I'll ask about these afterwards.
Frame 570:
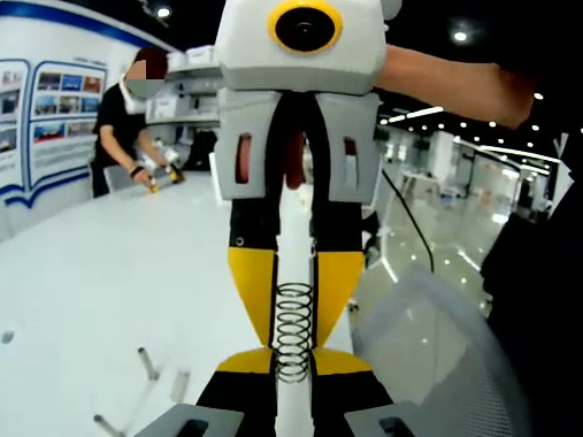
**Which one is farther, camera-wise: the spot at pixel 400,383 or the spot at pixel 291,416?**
spot at pixel 400,383

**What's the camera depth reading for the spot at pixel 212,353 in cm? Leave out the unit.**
30.1

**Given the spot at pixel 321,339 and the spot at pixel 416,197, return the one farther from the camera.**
spot at pixel 416,197

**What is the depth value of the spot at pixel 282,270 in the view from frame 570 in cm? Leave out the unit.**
55.6

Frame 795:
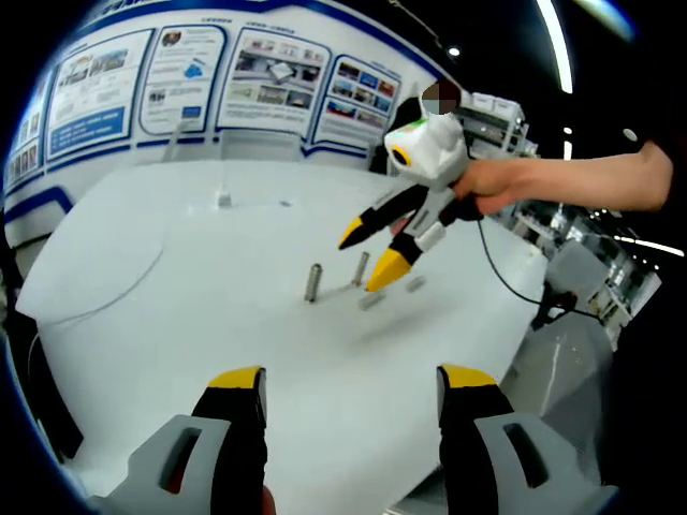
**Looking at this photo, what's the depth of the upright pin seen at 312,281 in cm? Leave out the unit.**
28.4

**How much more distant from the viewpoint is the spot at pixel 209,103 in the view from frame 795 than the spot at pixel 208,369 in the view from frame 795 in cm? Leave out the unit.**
115.3

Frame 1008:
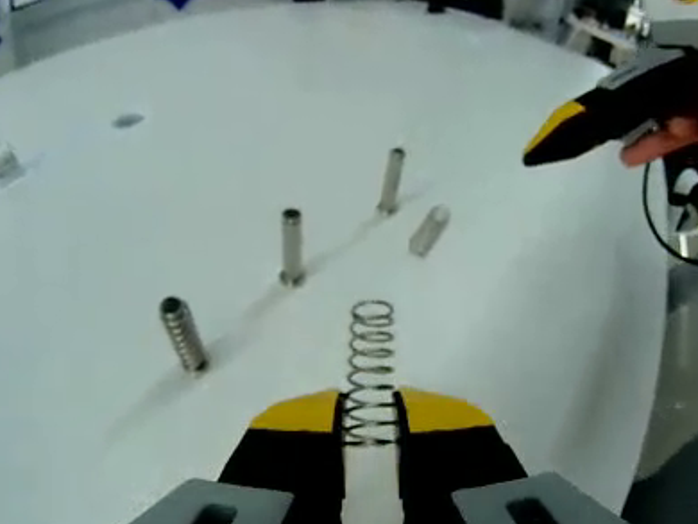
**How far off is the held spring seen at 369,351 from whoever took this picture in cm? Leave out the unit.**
22.2

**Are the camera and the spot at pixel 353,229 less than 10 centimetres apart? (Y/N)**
N

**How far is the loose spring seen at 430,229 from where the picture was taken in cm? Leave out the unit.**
29.6

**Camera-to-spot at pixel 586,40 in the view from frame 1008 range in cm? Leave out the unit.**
390.4

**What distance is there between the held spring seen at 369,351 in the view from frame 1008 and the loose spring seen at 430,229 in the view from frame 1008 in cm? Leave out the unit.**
12.0

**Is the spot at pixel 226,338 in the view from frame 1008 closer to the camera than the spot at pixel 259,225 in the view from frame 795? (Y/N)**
Y

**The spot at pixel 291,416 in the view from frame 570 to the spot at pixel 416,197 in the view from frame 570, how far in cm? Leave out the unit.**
585.4

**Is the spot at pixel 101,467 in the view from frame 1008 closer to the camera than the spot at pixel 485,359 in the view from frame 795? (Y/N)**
Y

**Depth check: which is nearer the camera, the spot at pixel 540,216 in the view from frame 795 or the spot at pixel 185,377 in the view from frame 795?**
spot at pixel 185,377 in the view from frame 795

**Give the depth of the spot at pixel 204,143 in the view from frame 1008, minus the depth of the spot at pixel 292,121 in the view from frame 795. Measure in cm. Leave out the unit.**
-152.8

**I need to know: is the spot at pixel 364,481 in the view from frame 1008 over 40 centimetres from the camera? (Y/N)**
N

